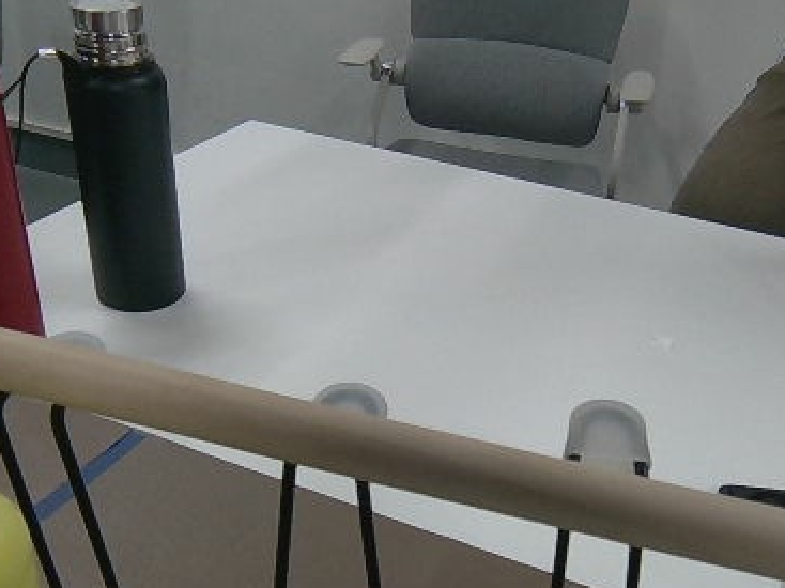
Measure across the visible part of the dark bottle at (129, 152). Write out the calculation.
Real size ≈ 6.7 cm
Edge pixels: (77, 160), (170, 146)
Apparent size = √((170 - 77)² + (160 - 146)²) = 94 px
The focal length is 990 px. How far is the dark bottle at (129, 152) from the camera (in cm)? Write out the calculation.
Depth = focal length × real size / apparent size = 990 × 6.7 / 94 = 70.6 cm
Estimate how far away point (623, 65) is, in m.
2.17
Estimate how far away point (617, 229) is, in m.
1.00
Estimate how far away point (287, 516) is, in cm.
24.6
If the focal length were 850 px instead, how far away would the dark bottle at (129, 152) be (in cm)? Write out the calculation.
Depth = focal length × real size / apparent size = 850 × 6.7 / 94 = 60.6 cm
